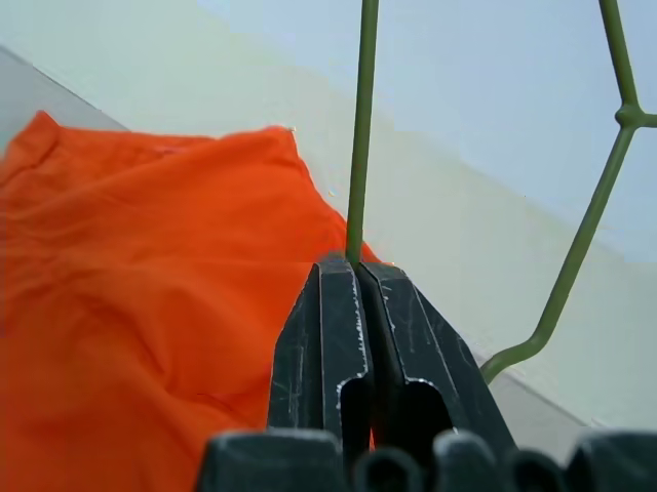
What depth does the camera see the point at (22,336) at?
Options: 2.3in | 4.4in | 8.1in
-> 8.1in
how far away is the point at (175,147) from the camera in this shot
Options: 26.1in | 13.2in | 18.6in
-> 13.2in
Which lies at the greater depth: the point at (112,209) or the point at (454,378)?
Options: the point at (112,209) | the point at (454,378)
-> the point at (112,209)
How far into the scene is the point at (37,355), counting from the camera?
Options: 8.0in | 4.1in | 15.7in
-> 8.0in
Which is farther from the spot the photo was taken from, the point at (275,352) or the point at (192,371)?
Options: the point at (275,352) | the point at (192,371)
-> the point at (192,371)
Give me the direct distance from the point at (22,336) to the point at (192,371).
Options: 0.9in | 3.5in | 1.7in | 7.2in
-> 3.5in
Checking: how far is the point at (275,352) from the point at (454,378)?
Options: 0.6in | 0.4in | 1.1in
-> 1.1in
